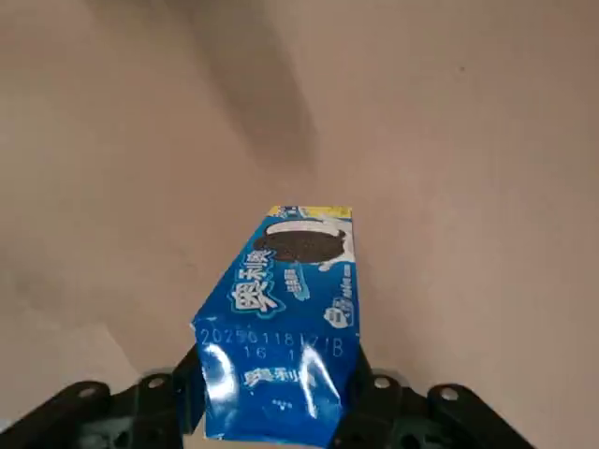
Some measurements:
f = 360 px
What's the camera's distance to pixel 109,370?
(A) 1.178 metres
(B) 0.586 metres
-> (B) 0.586 metres
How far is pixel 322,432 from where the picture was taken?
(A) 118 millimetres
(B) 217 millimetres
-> (A) 118 millimetres
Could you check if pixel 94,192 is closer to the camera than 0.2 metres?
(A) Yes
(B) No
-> (B) No
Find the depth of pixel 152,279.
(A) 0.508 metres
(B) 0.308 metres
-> (A) 0.508 metres
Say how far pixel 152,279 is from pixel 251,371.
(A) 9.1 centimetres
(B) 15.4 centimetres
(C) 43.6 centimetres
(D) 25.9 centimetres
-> (C) 43.6 centimetres
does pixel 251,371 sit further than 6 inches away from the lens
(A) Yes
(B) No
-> (B) No
